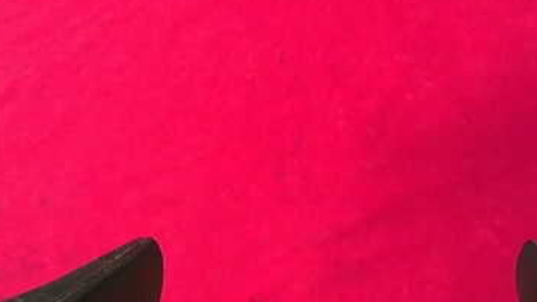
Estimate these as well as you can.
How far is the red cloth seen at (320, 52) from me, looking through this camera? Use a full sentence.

The red cloth seen at (320, 52) appears at a camera distance of 34.4 centimetres.

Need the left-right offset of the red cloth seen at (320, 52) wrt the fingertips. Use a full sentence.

The lateral offset of the red cloth seen at (320, 52) from the gripper fingertips is 0.8 centimetres to the left.

